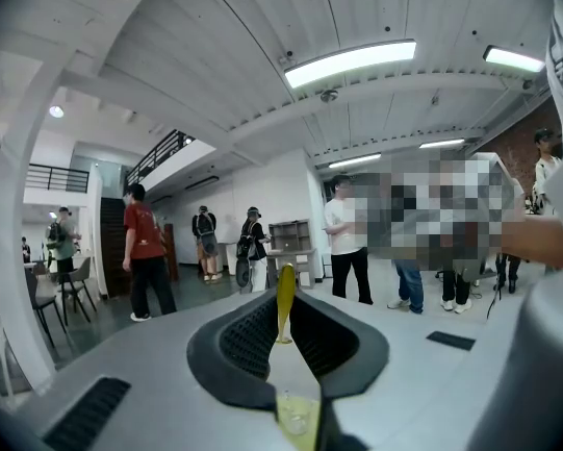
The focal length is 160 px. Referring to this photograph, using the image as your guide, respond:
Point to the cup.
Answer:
[298, 421]

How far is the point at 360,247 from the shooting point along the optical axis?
1.610 meters

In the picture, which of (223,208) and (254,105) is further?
(223,208)

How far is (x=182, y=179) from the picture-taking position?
3878mm

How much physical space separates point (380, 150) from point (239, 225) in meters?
3.881

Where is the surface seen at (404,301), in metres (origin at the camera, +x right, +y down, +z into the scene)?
(1.542, 0.994, 1.606)

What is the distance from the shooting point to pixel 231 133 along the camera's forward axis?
2.300 meters

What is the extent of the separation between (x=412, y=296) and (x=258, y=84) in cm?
297.2

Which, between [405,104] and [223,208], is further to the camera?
[223,208]

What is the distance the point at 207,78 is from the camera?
122.4 centimetres

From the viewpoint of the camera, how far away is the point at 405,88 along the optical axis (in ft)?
4.049

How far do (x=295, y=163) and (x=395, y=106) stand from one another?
220.4 cm

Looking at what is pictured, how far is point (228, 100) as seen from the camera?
1.640 metres

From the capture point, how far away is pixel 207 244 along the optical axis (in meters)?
3.114

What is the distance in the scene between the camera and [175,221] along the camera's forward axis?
15.996 feet

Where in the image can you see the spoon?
[285,278]

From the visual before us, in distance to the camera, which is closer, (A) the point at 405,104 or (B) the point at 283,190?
(A) the point at 405,104

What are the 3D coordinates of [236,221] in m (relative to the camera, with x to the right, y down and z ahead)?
(-1.111, -0.096, 3.815)

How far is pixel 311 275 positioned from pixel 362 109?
10.053ft
